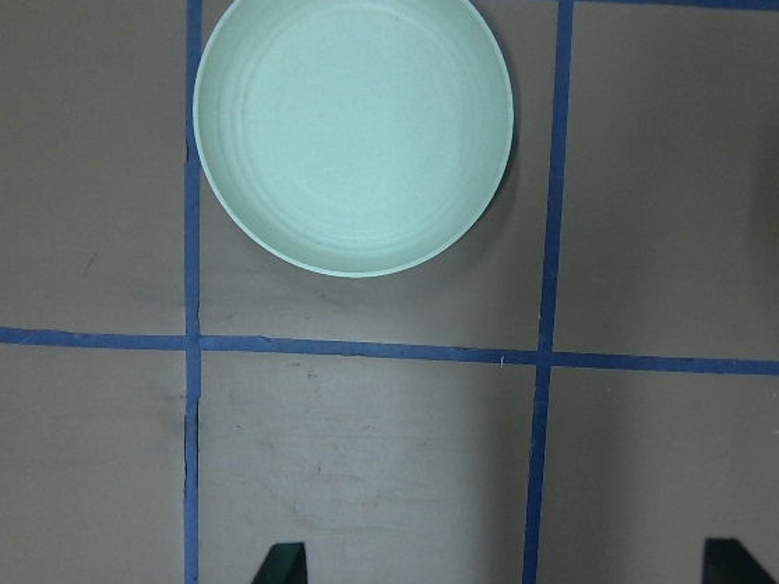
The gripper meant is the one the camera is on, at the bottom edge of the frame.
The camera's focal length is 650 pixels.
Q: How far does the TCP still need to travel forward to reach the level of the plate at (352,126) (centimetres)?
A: 28.4
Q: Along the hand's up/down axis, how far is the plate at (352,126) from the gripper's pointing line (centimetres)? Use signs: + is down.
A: -15.9
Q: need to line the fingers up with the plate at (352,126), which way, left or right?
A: left
